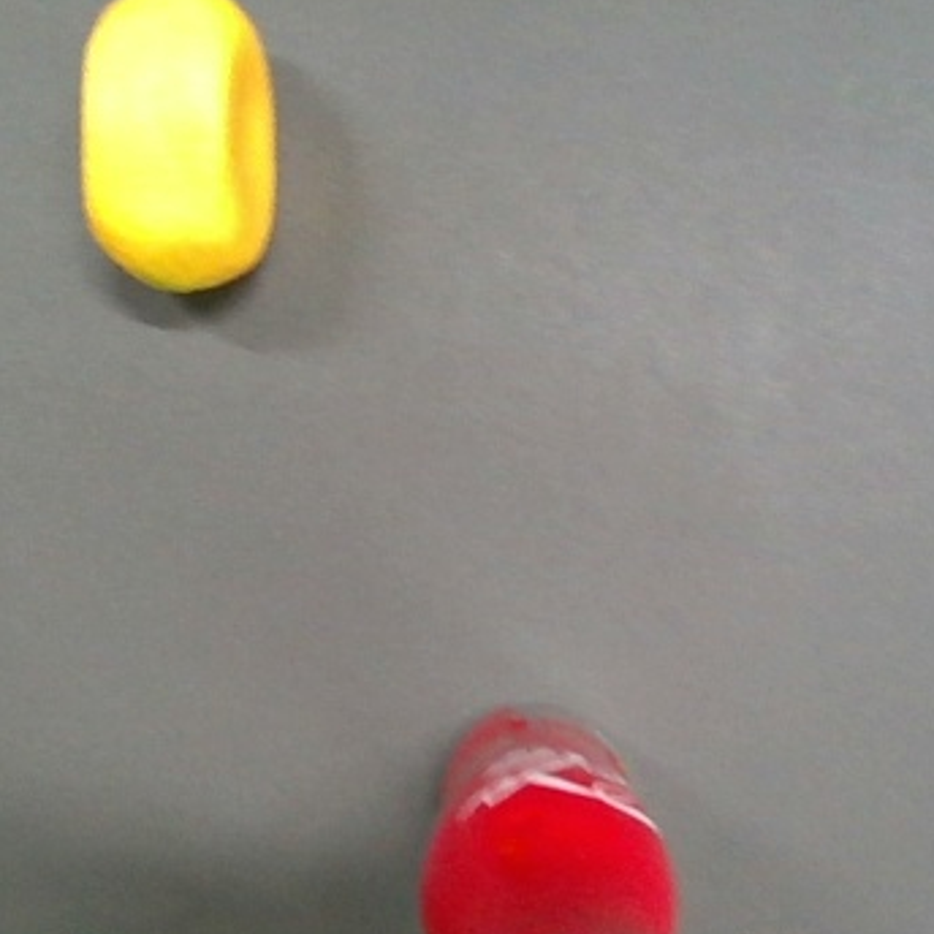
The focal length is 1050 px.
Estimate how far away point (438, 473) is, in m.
0.313
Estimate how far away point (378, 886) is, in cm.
31.9
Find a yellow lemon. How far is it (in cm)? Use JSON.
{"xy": [180, 166], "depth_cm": 26.4}
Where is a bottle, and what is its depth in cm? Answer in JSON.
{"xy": [547, 870], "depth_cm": 18.1}
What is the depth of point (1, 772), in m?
0.317
